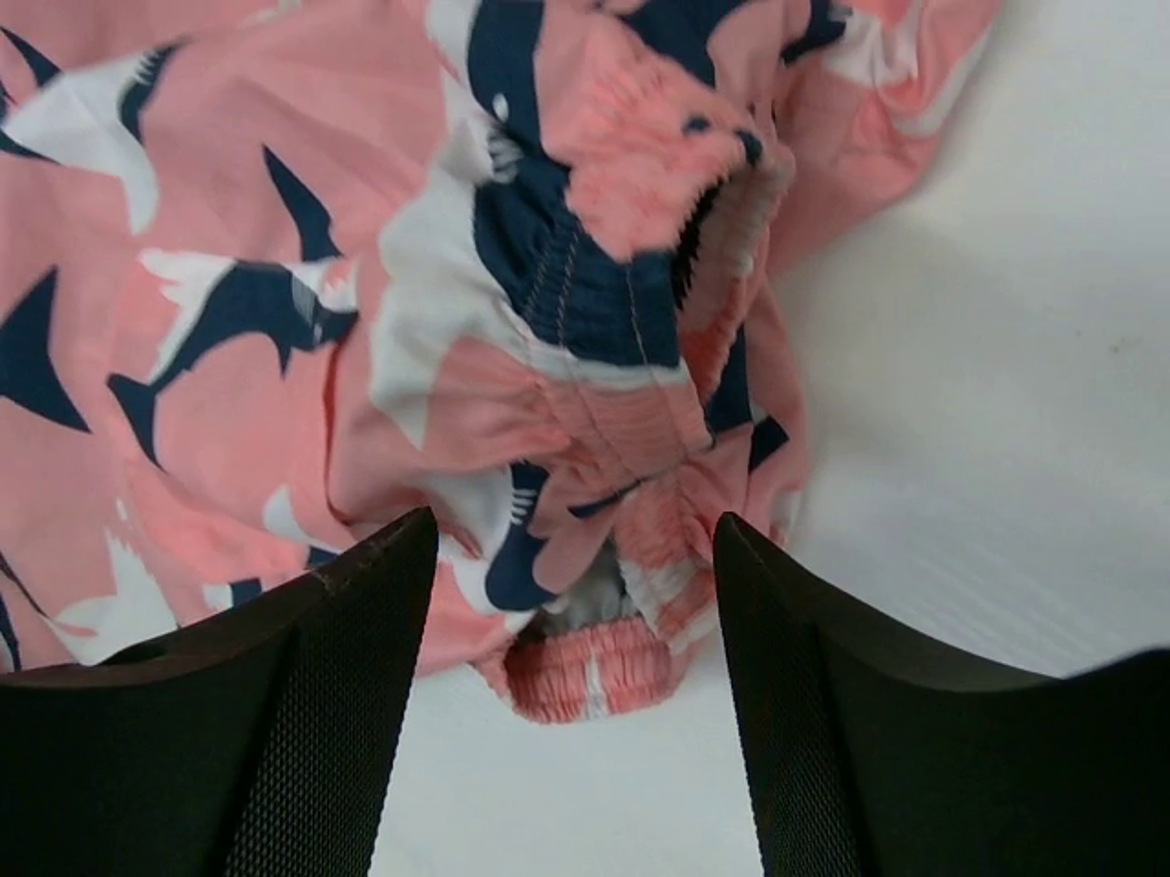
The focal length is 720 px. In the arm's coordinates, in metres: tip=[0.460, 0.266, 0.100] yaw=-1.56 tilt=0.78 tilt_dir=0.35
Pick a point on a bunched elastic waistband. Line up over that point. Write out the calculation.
Bunched elastic waistband: pixel (604, 667)
Going straight down, the gripper lands at: (586, 515)
Gap right in the image ~ -0.018 m, ignoring height (the point only appears right of the landing spot because of the viewpoint)
Gap up in the image ~ -0.069 m
Image right, in the arm's axes = (cos(yaw), sin(yaw)) = (cos(-1.56), sin(-1.56)) = (0.011, -1.000)
Image up, in the arm's axes = (-sin(yaw), cos(yaw)) = (1.000, 0.011)
Move = gap right * image right + gap up * image up = -0.018 * (0.011, -1.000) + (-0.069) * (1.000, 0.011) = (-0.069, 0.017) m
New position = tip + move = (0.460, 0.266) + (-0.069, 0.017) = (0.391, 0.283) m
Length of the move = sqrt((-0.069)**2 + 0.017**2) = 0.071 m
Already lined up (within 0.02 m)? 0.071 >= 0.02, so no
